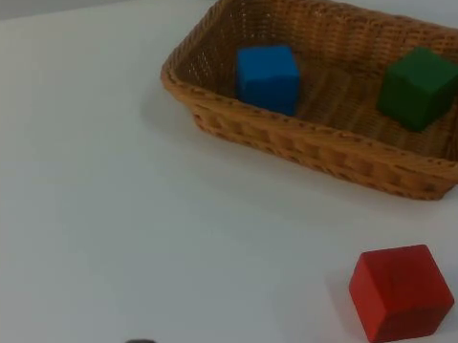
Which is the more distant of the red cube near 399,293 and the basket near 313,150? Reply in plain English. Given the red cube near 399,293 and the basket near 313,150, the farther one from the lens is the basket.
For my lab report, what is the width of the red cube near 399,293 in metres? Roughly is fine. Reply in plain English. The real width of the red cube near 399,293 is roughly 0.07 meters.
